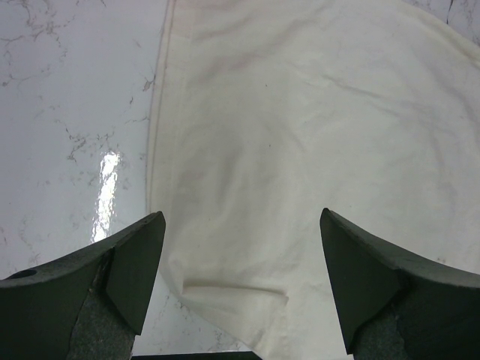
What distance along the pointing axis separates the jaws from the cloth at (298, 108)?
199 mm
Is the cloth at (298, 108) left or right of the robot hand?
Right
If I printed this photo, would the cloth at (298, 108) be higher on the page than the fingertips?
Yes
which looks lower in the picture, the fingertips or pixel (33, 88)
The fingertips
